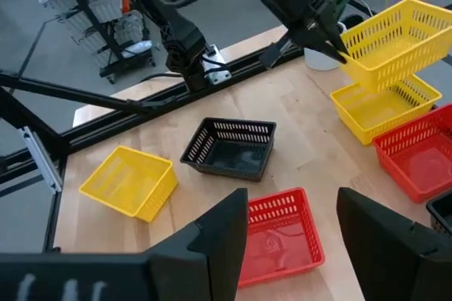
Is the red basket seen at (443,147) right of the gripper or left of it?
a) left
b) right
b) right
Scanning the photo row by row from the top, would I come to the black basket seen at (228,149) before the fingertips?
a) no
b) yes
b) yes
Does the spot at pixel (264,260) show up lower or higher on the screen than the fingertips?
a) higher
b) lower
b) lower
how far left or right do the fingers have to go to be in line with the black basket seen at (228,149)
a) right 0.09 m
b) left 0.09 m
b) left 0.09 m
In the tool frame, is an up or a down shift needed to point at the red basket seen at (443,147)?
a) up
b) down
b) down
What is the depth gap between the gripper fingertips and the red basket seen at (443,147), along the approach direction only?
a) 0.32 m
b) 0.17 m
a) 0.32 m
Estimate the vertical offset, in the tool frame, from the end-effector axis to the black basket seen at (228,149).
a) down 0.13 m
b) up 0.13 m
a) down 0.13 m
